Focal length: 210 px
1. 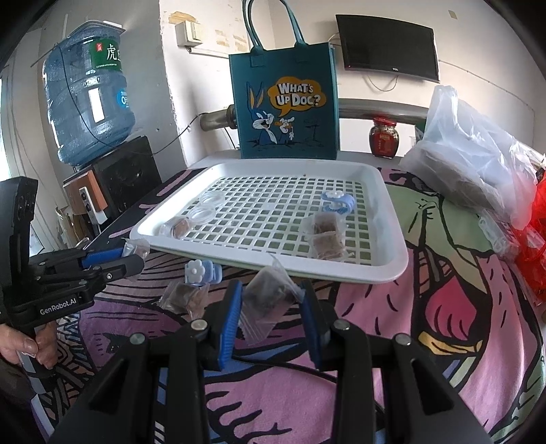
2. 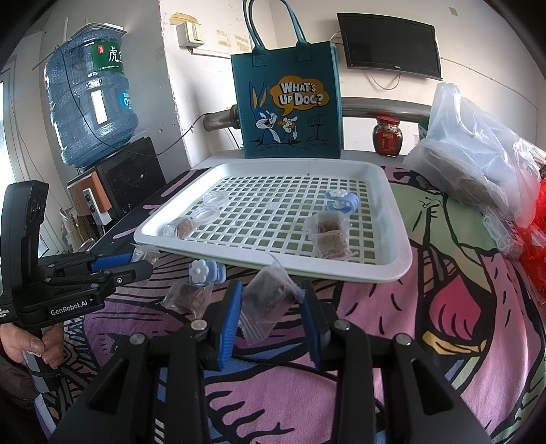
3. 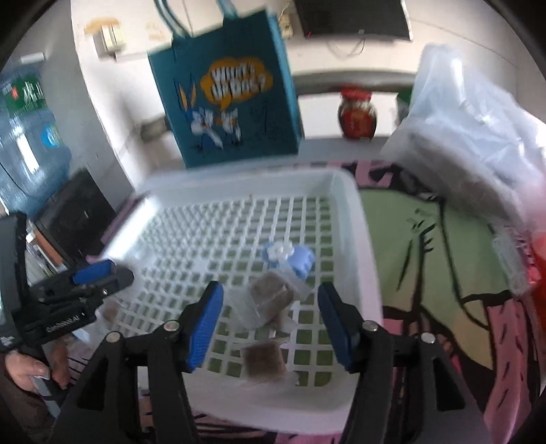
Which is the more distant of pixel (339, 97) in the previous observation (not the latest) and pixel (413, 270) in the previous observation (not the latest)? Pixel (339, 97) in the previous observation (not the latest) is further.
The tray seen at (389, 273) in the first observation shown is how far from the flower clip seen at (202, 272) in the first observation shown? Around 154 mm, point to point.
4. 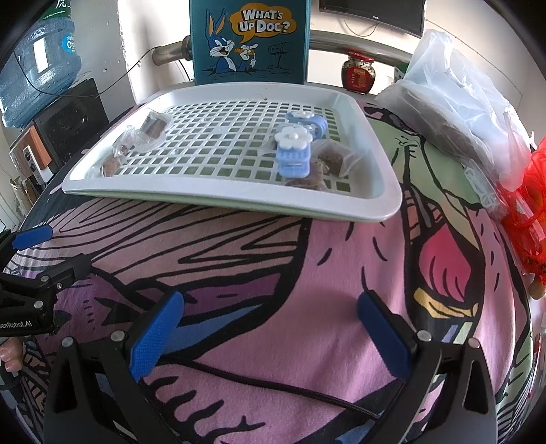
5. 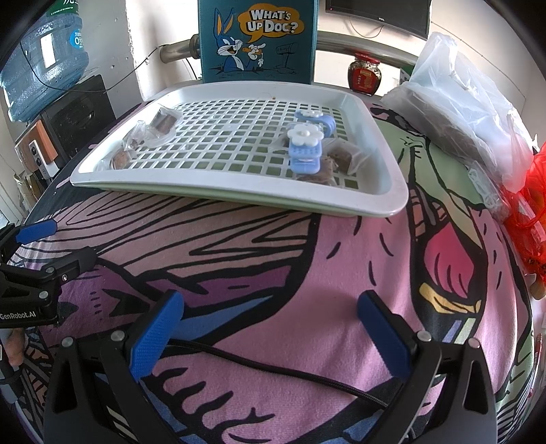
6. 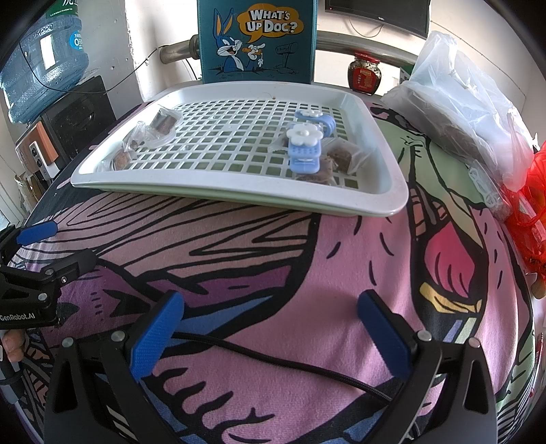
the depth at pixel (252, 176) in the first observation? It's about 382 mm away.
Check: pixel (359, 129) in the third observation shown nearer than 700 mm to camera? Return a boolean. True
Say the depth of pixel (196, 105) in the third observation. Approximately 343 mm.
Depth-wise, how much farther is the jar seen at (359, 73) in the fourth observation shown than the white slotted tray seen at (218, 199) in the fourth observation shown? Close to 229 mm.
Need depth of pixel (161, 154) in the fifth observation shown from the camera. The depth is 184 mm.
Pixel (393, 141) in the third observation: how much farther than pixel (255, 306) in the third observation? 143 mm farther.
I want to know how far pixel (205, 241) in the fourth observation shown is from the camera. Around 136 mm.
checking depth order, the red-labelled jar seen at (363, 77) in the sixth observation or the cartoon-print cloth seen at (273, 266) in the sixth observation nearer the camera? The cartoon-print cloth, I think.
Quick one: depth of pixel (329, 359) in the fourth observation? The camera is 91 mm from pixel (329, 359) in the fourth observation.
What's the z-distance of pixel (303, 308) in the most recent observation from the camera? It's 109 mm away.
